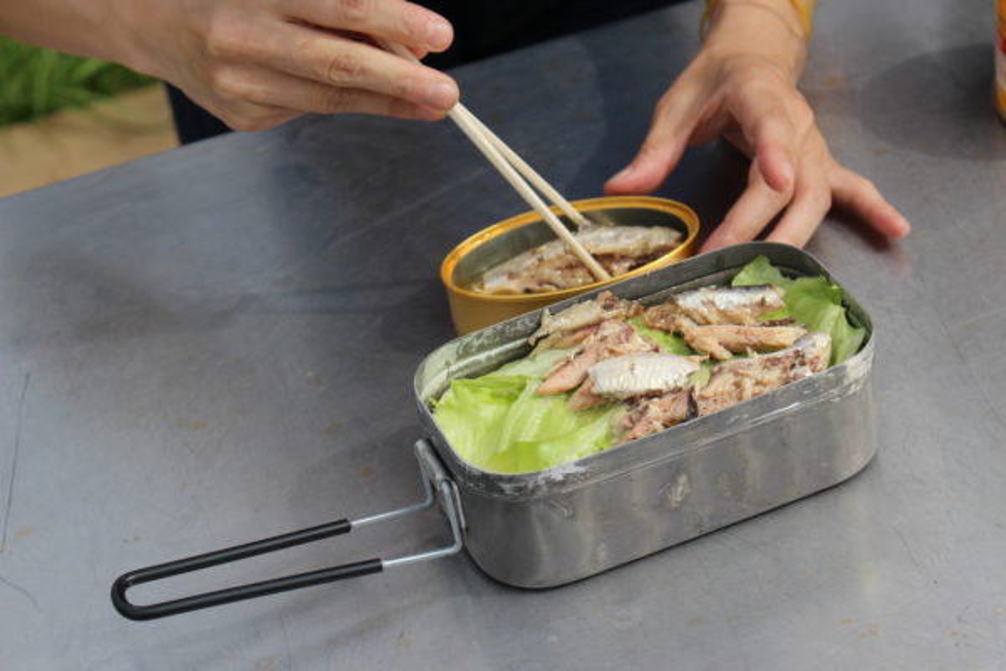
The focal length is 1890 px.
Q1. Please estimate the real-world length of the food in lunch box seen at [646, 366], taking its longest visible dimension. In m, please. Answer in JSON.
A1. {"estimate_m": 0.149}

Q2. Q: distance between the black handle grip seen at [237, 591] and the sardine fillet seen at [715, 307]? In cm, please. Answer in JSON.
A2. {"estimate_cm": 20.4}

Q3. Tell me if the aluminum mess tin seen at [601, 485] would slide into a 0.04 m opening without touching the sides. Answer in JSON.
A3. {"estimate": false}

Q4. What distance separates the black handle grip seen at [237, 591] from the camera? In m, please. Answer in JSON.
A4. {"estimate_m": 0.635}

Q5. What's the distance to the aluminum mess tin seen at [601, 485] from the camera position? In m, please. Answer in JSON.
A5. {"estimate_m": 0.625}

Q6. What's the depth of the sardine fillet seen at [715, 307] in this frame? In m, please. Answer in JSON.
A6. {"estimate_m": 0.700}

